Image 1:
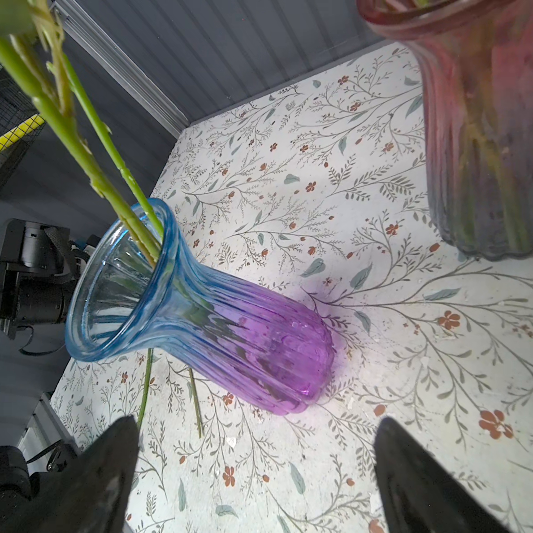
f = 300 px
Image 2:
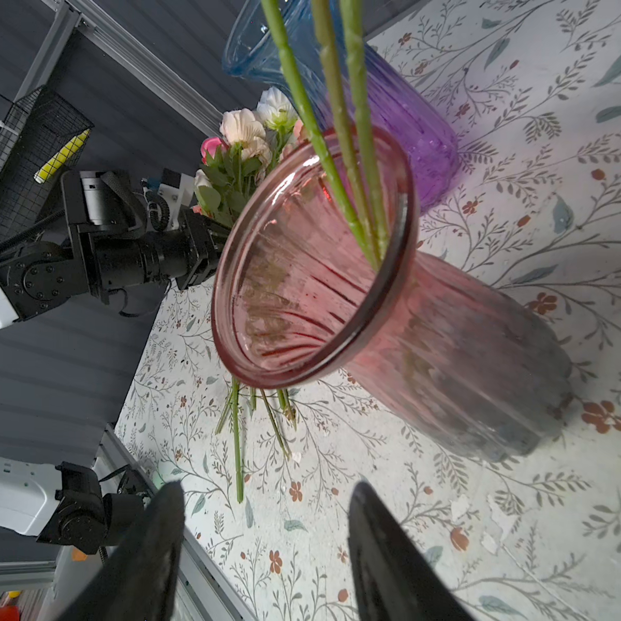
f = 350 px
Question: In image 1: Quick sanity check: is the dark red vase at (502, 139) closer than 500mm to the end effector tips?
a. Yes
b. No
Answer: a. Yes

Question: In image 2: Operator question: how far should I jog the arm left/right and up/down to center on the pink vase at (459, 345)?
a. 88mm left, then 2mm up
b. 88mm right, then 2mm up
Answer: b. 88mm right, then 2mm up

